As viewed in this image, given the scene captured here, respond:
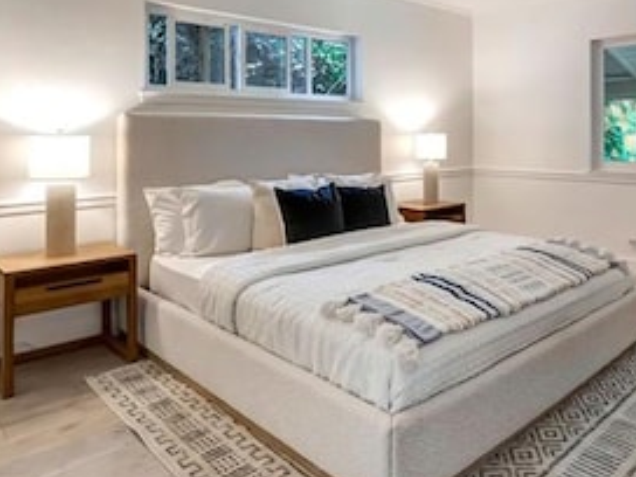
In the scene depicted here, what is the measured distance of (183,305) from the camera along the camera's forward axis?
3101mm

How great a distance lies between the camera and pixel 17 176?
10.8 feet

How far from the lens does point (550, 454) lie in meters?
2.27

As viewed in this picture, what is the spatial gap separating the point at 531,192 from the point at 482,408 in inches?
140

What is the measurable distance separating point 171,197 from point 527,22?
3.63 meters

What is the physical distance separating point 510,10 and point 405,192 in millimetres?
2037

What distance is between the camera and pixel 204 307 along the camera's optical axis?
287 cm

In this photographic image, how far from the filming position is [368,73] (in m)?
4.64

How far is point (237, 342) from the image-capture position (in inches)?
102

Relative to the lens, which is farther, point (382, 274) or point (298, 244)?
point (298, 244)

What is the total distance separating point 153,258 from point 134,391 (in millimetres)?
782

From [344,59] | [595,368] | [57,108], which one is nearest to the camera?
[595,368]

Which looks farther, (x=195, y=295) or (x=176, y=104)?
(x=176, y=104)

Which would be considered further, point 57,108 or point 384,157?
point 384,157

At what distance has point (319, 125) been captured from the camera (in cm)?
422

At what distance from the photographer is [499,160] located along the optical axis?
214 inches

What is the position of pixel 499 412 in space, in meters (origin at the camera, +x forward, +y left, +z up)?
(2.20, -0.69, -0.62)

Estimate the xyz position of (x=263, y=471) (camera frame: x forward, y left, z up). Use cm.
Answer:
(230, 17, -81)

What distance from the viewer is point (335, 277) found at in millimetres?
2745

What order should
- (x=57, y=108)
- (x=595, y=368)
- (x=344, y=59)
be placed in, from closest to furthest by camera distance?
(x=595, y=368), (x=57, y=108), (x=344, y=59)

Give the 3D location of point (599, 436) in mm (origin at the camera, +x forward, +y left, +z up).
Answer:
(2365, -1164, -780)

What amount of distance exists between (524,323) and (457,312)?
34 cm

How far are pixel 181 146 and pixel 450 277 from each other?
1.96 m
